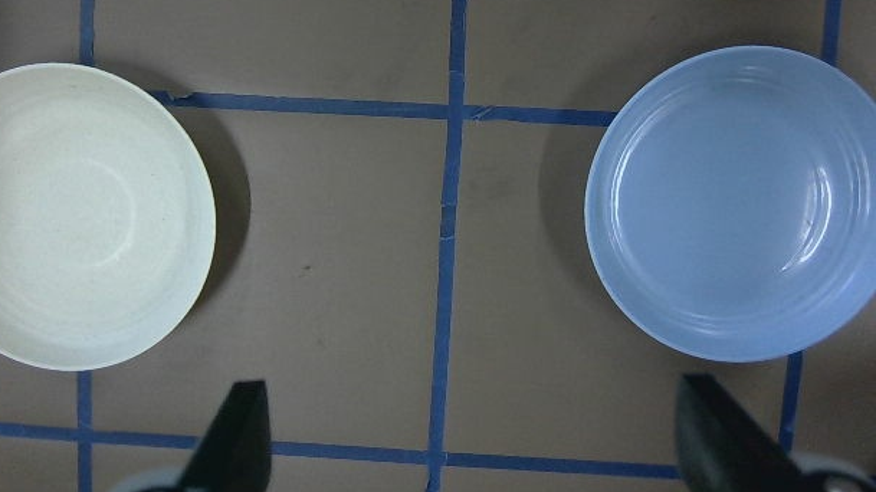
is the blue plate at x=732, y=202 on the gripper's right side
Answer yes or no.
yes
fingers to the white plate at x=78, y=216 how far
37.8 cm
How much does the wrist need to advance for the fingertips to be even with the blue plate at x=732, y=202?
28.0 cm
